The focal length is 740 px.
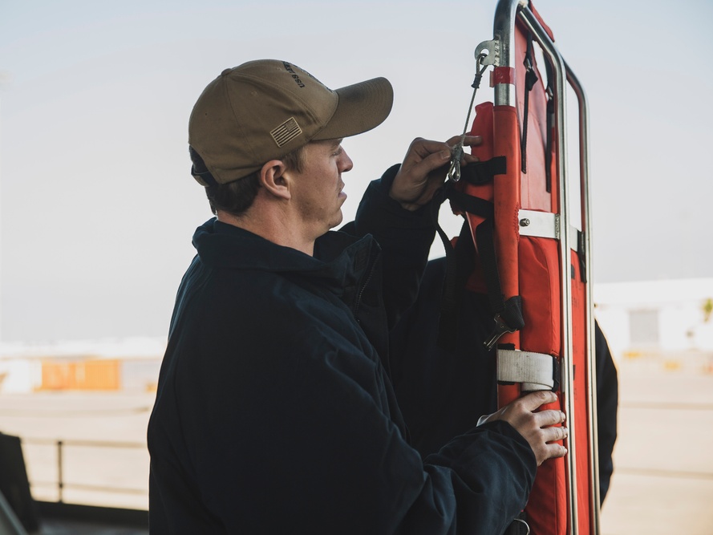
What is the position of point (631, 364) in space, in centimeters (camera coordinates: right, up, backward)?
(1074, -379, -2898)

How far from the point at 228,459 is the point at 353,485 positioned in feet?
0.67

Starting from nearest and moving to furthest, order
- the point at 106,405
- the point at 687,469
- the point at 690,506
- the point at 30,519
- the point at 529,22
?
the point at 529,22
the point at 30,519
the point at 690,506
the point at 687,469
the point at 106,405

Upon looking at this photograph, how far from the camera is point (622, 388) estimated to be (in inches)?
822

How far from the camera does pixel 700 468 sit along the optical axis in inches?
425

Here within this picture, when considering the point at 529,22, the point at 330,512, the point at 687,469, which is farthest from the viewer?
the point at 687,469

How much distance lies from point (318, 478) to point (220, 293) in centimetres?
35

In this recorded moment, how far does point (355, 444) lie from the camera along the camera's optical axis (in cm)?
114

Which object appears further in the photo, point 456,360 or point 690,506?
point 690,506

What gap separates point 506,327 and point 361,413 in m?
0.48

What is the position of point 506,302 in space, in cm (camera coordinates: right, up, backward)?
(31, -7, -151)

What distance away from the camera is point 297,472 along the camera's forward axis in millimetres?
1151

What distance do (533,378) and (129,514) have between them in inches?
222

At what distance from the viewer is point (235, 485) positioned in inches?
45.9

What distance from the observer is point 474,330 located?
185 centimetres

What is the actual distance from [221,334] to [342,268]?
26cm

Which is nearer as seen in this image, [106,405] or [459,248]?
[459,248]

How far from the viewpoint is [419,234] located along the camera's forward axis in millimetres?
1865

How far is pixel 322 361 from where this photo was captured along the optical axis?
3.84ft

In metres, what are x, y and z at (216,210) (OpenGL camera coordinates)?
(-0.28, 0.11, -1.46)

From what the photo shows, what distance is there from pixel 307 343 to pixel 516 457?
17.5 inches

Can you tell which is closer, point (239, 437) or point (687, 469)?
point (239, 437)

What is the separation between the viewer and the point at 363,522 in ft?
3.69
